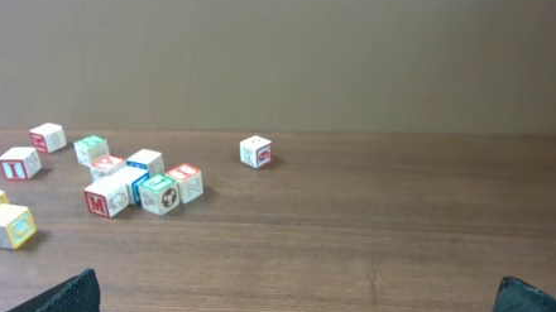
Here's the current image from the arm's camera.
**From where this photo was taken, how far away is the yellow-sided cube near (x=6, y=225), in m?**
0.374 metres.

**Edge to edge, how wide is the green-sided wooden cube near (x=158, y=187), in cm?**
3.8 centimetres.

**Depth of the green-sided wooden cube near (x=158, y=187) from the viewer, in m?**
0.429 metres.

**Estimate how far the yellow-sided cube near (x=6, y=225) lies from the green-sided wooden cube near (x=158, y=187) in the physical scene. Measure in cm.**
13.7 centimetres.

